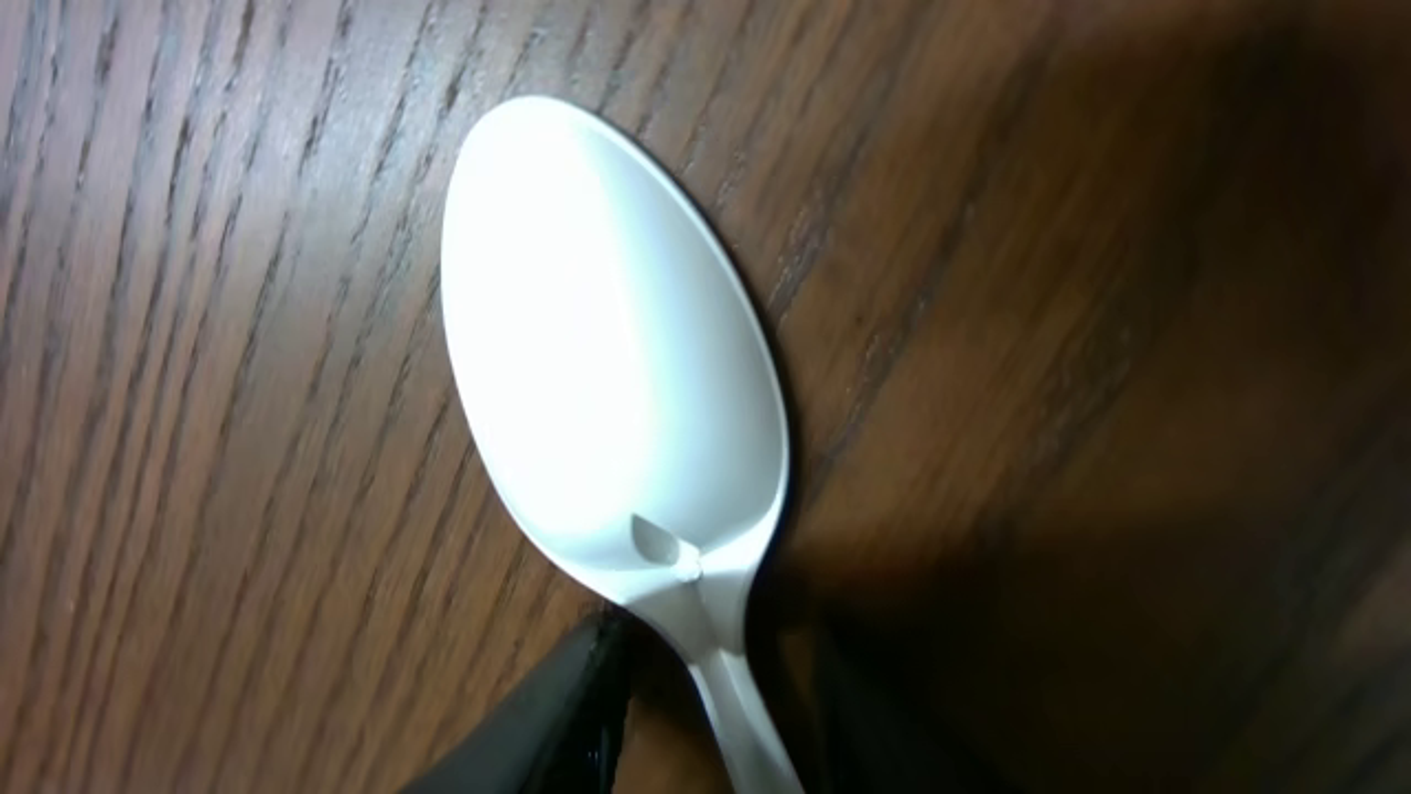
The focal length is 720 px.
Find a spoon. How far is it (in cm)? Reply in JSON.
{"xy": [605, 340], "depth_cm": 7.8}
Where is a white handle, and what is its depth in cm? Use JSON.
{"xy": [752, 748], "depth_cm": 8.7}
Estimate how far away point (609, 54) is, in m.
0.075
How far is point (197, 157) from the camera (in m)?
0.082
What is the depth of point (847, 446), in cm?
8.7
